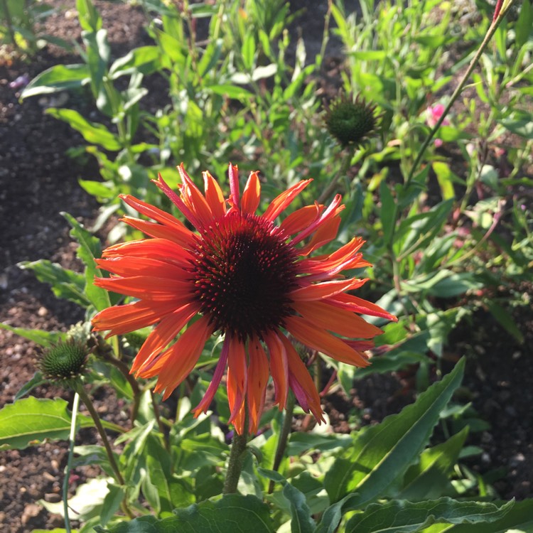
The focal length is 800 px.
the orange coneflower at pixel (237, 292) real width:
3.6 inches
width of the orange petal at pixel (149, 288):
0.3 inches
gripper opening for the dark brown flower center at pixel (244, 274):
1.3 inches
estimated 3D distance, the spiky seed cone at pixel (350, 121) to the orange coneflower at pixel (237, 292):
4.8 inches
grip width for the spiky seed cone at pixel (350, 121):
0.9 inches
sensor-to-green leaf at pixel (389, 446) distance:
11.2 inches
